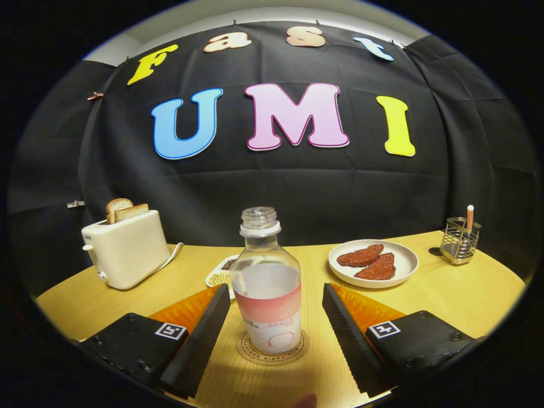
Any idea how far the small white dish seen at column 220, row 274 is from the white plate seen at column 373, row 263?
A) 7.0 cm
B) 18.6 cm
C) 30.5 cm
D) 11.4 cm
C) 30.5 cm
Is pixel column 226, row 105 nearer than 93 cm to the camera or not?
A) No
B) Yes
B) Yes
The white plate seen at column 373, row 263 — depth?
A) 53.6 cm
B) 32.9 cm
B) 32.9 cm
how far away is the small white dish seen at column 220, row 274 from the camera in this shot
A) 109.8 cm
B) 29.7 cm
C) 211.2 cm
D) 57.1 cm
B) 29.7 cm
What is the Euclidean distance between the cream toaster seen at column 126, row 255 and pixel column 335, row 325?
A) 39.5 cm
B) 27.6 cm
A) 39.5 cm
